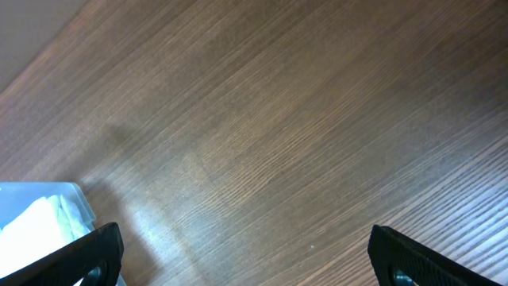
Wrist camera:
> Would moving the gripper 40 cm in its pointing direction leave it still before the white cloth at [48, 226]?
nope
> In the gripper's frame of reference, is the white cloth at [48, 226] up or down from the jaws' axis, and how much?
down: 15.9 cm
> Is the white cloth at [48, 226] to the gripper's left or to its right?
left
